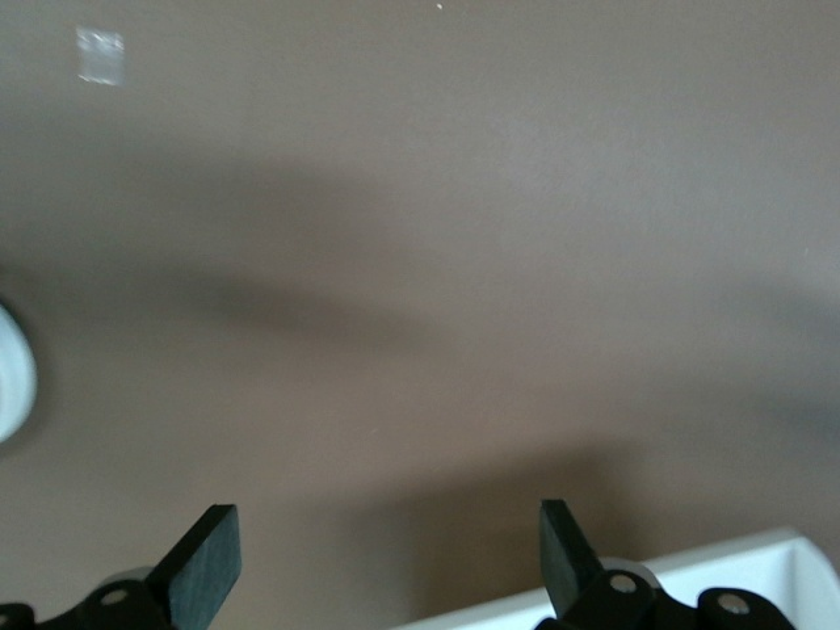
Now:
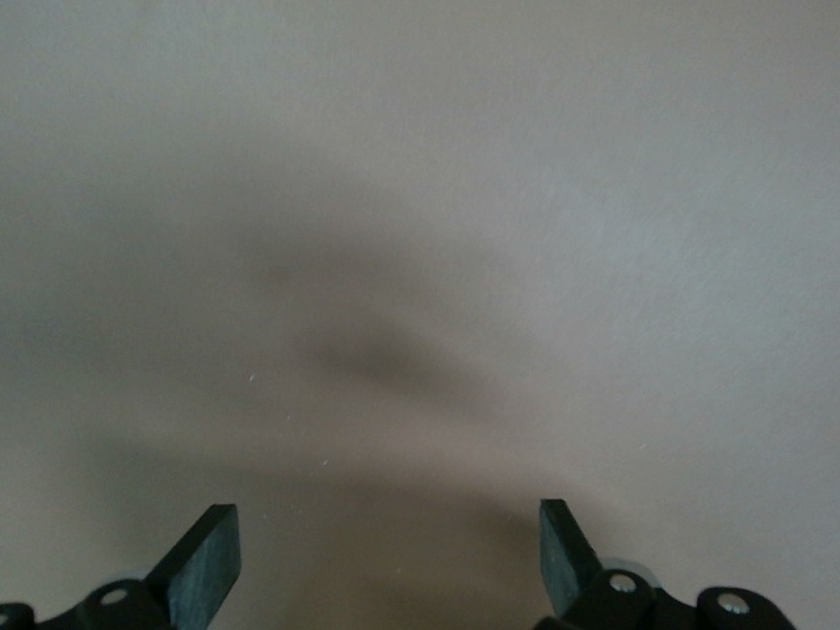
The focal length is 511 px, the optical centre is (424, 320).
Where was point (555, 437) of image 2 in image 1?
[582, 408]
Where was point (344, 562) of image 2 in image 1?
[463, 527]
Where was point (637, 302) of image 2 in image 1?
[614, 311]
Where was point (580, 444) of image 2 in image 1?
[598, 407]
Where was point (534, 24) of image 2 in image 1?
[507, 154]
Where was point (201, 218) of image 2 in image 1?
[307, 338]
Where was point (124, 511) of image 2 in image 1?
[300, 544]
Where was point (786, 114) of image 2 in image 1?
[680, 172]
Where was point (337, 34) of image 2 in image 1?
[373, 192]
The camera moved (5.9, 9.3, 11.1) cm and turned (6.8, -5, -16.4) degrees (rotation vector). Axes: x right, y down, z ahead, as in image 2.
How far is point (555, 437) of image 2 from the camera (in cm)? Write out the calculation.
Same point in image 1: (582, 408)
Lens distortion: small
Without the rotation = (582, 408) rotated by (-6.8, 5, 16.4) degrees = (595, 526)
Parallax in y = 526 − 437 = 89 px
Pixels from centre = 526 − 320 = 206 px
Depth = (focal length × move down − pixels from centre × move ahead) / parallax = (511 × 9.3 − 206 × 11.1) / 89 = (4752.3 − 2286.6) / 89 = 2465.7 / 89 = 27.7 cm
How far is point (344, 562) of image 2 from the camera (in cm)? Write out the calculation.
Same point in image 1: (463, 527)
Lens distortion: small
Without the rotation = (463, 527) rotated by (-6.8, 5, 16.4) degrees = (438, 612)
Parallax in x = 438 − 344 = 94 px
Pixels from centre = 438 − 424 = 14 px
Depth = (focal length × move right − pixels from centre × move ahead) / parallax = (511 × 5.9 − 14 × 11.1) / 94 = (3014.9 − 155.4) / 94 = 2859.5 / 94 = 30.4 cm
